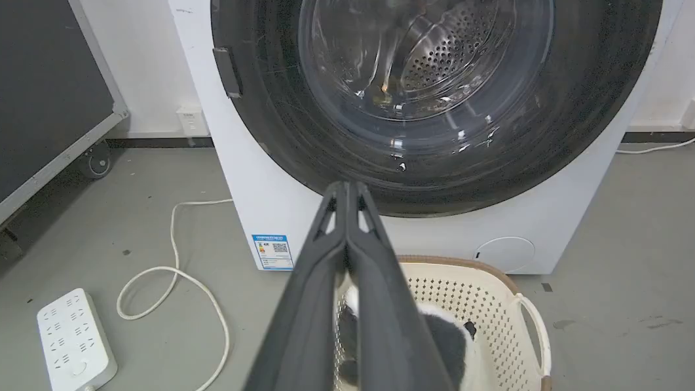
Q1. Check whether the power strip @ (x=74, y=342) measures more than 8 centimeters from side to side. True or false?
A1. True.

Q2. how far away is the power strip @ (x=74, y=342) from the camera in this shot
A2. 57.4 centimeters.

